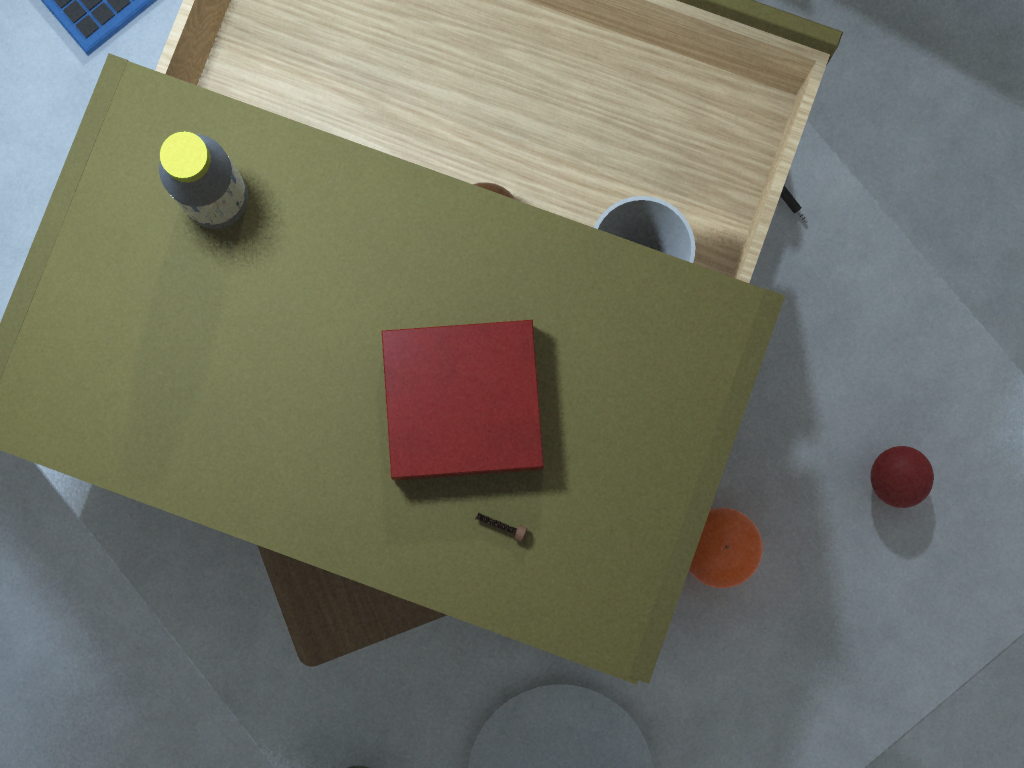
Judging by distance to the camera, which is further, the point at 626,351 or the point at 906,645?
the point at 906,645

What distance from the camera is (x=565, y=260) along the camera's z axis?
1.231 m

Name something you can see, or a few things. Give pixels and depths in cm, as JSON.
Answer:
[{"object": "bolt", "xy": [503, 526], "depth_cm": 120.2}, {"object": "plug", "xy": [792, 203], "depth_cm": 164.9}]

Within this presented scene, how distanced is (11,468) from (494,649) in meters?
0.957

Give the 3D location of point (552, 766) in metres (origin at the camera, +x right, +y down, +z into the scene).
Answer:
(0.037, 0.348, 1.595)

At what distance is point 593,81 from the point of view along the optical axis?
1379mm

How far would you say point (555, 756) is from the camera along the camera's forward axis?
1596 mm

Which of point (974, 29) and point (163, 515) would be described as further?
point (974, 29)

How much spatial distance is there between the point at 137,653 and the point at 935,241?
1.185 m

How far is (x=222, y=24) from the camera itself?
1.384 meters

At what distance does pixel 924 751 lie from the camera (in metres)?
2.266

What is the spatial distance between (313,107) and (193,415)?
294mm

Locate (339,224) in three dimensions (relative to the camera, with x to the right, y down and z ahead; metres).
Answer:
(-0.121, -0.112, 1.234)

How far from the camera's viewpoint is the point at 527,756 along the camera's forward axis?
1596mm

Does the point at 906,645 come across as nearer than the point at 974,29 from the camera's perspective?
Yes

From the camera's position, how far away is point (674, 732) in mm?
1602

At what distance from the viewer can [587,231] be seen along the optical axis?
1.234 metres

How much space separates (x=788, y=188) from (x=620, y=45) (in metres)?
0.338
